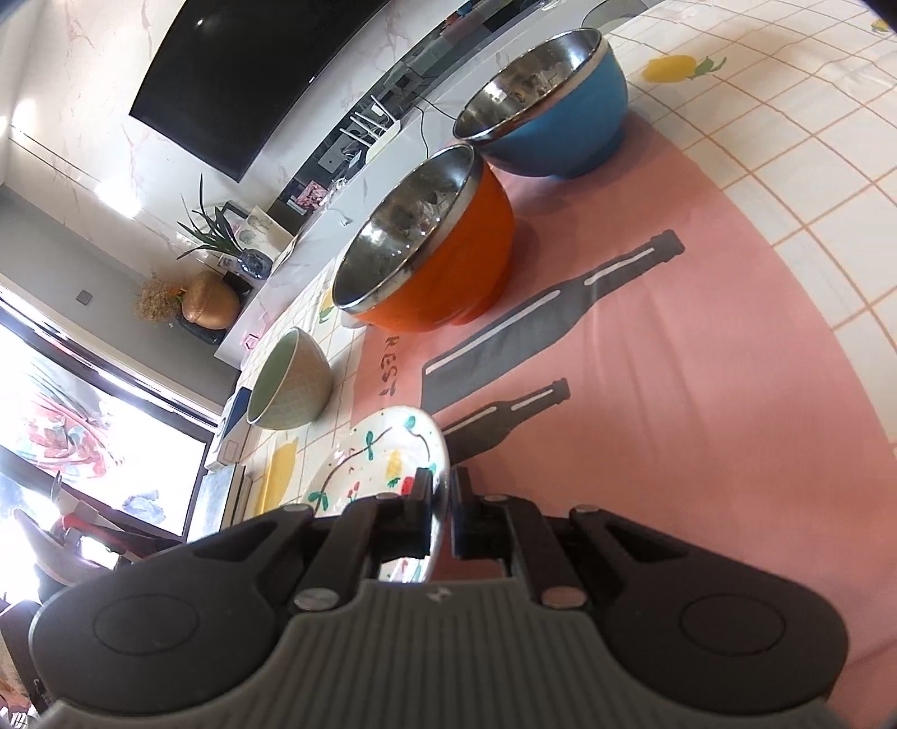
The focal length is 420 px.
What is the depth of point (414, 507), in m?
0.100
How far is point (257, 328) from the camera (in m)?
2.058
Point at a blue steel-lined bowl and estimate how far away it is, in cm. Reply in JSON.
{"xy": [549, 101], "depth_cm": 18.0}
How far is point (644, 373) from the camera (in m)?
0.153
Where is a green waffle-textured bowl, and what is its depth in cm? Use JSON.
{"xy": [291, 381], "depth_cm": 32.1}
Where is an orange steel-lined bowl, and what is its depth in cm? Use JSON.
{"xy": [431, 247], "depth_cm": 19.2}
